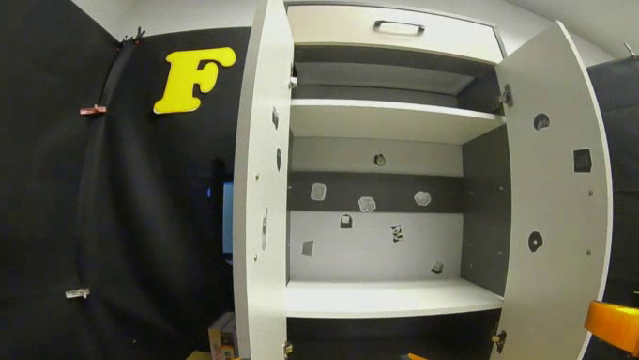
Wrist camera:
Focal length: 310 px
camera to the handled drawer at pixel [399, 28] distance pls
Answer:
53.4cm
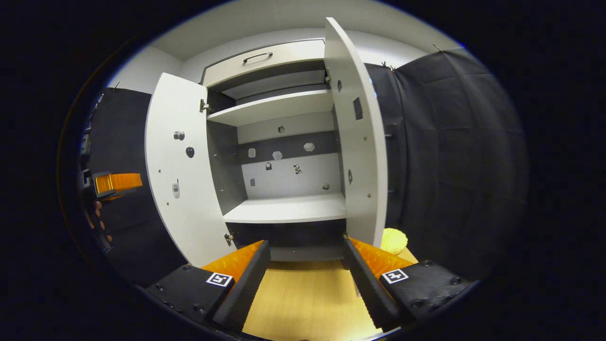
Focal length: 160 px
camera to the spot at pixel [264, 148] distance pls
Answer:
75.7cm
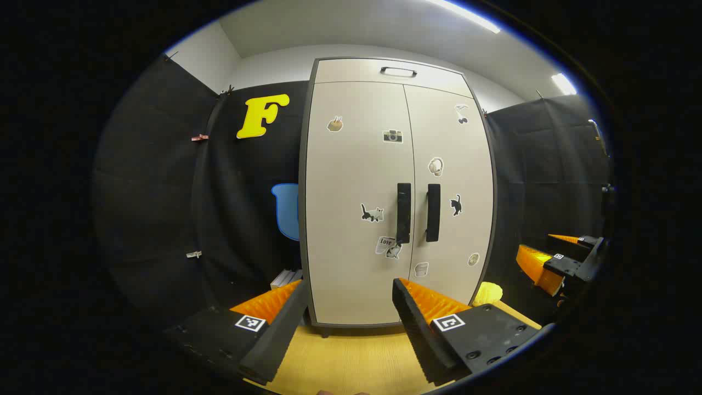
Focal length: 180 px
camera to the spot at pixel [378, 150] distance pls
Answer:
38.8cm
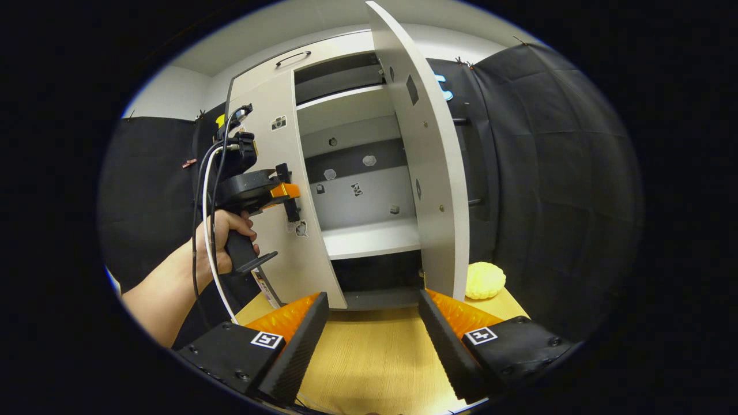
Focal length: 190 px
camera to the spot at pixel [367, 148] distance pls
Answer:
68.0cm
